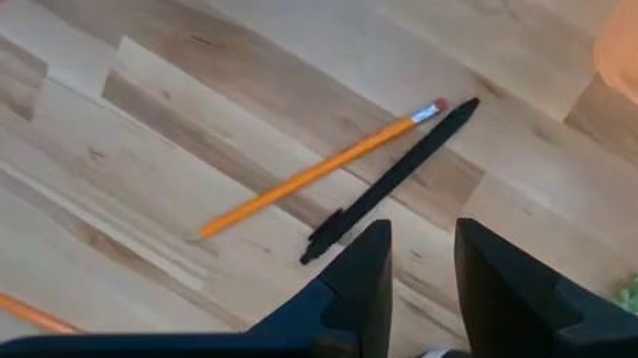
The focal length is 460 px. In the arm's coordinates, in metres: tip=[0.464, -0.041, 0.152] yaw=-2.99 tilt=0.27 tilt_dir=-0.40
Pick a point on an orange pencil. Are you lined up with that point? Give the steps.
Orange pencil: at (434, 109)
Spot straight below the gripper: (467, 137)
Gap right in the picture: about -0.019 m
Gap up in the picture: about 0.015 m
Picture right, in the arm's axes = (cos(yaw), sin(yaw)) = (cos(-2.99), sin(-2.99)) = (-0.989, -0.151)
Picture up, in the arm's axes = (-sin(yaw), cos(yaw)) = (0.151, -0.989)
Move = gap right * picture right + gap up * picture up = -0.019 * (-0.989, -0.151) + 0.015 * (0.151, -0.989) = (0.021, -0.012) m
New position = tip + move = (0.464, -0.041) + (0.021, -0.012) = (0.485, -0.053) m
Distance to move = sqrt(0.021^2 + (-0.012)^2) = 0.024 m
Lined up (within 0.02 m)? 0.024 >= 0.02, so no
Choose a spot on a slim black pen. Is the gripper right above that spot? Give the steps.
Slim black pen: at (342, 220)
Spot straight below the gripper: (467, 137)
Gap right in the picture: about -0.072 m
Gap up in the picture: about -0.054 m
Picture right, in the arm's axes = (cos(yaw), sin(yaw)) = (cos(-2.99), sin(-2.99)) = (-0.989, -0.151)
Picture up, in the arm's axes = (-sin(yaw), cos(yaw)) = (0.151, -0.989)
Move = gap right * picture right + gap up * picture up = -0.072 * (-0.989, -0.151) + (-0.054) * (0.151, -0.989) = (0.063, 0.064) m
New position = tip + move = (0.464, -0.041) + (0.063, 0.064) = (0.527, 0.023) m
Distance to move = sqrt(0.063^2 + 0.064^2) = 0.090 m
Lined up (within 0.02 m)? 0.090 >= 0.02, so no
